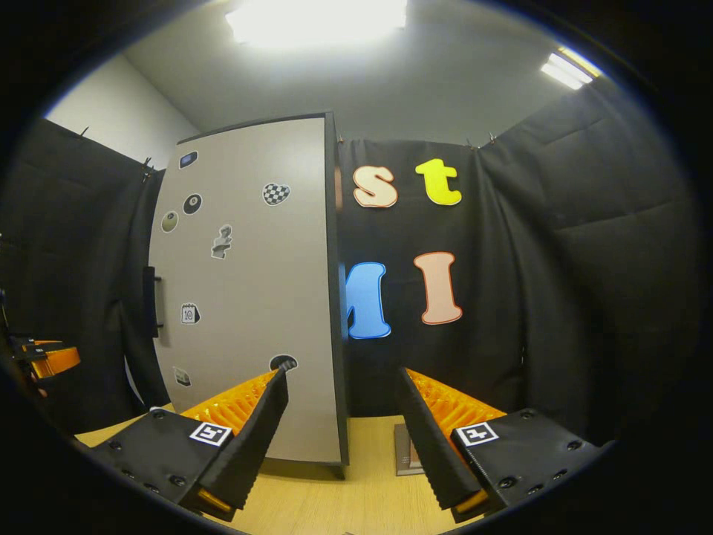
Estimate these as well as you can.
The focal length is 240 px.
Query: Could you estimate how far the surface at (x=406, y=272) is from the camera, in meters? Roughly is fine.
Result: 0.87
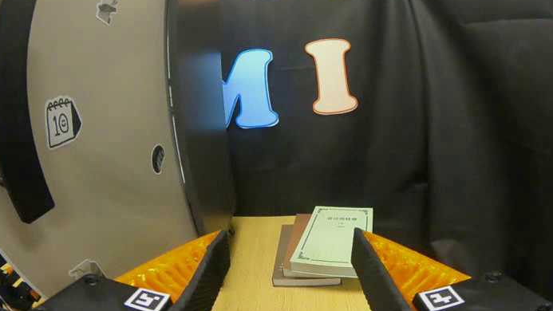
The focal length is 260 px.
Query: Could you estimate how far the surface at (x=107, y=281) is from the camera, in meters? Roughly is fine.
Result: 0.07
